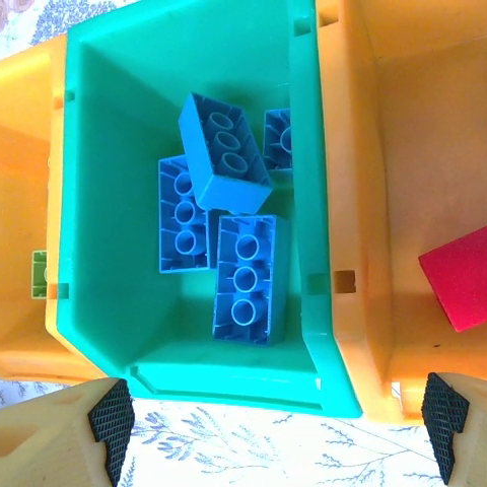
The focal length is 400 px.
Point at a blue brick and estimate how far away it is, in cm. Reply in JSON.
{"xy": [230, 177], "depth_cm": 18.4}
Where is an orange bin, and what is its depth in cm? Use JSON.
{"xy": [4, 106], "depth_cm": 23.2}
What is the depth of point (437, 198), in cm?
18.3
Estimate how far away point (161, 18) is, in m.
0.166
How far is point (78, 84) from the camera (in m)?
0.179
